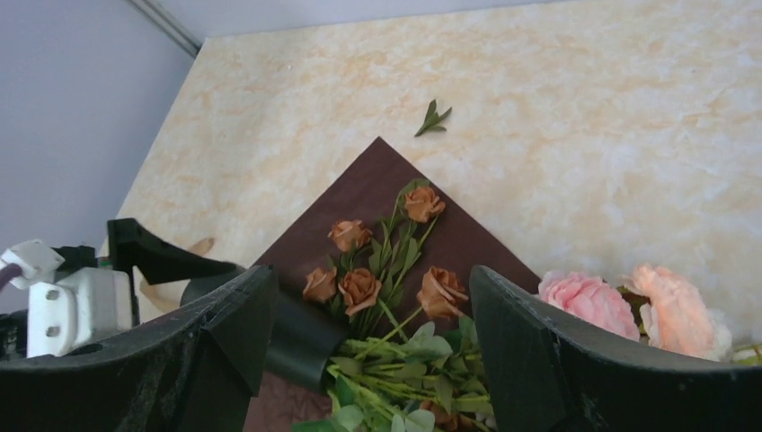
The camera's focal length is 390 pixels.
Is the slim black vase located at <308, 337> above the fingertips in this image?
No.
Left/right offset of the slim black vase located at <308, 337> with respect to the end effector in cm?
Left 7.0 cm.
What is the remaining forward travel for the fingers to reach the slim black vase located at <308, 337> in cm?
8.3 cm.
